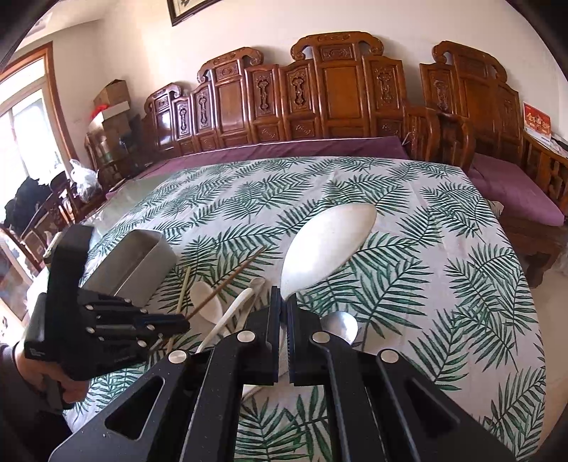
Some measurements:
### What is the depth value of the white rice paddle near (x=327, y=245)?
In camera coordinates, the white rice paddle near (x=327, y=245) has a depth of 107 mm.

### Range to point (x=302, y=422)?
The camera is separated from point (x=302, y=422) by 141 mm.

### Point (x=327, y=91) or point (x=363, y=336), which one's closer?
Of point (x=363, y=336) and point (x=327, y=91), nearest the camera position is point (x=363, y=336).

### Quick one: depth of point (x=318, y=206)?
The camera's distance to point (x=318, y=206) comes out to 384 mm.

### Say the depth of point (x=189, y=291).
Along the camera's viewing axis, point (x=189, y=291) is 284 mm out.

### How far does the camera sit from point (x=126, y=249)?
The z-distance from the camera to point (x=126, y=249) is 342 mm.

